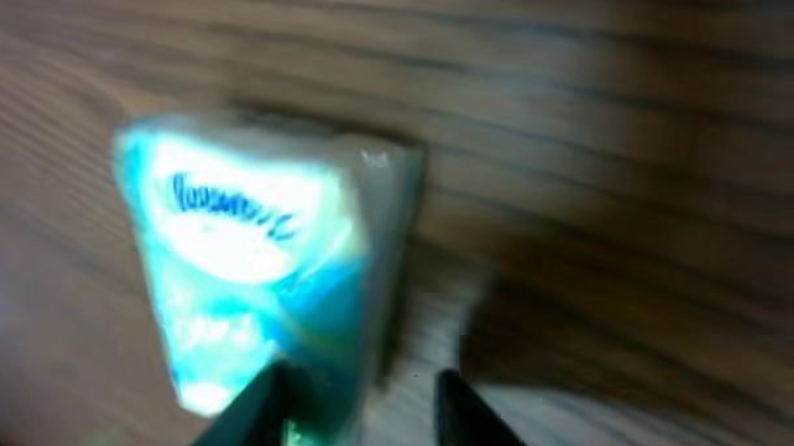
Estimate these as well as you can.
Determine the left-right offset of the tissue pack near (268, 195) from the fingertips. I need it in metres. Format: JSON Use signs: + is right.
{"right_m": -0.017}
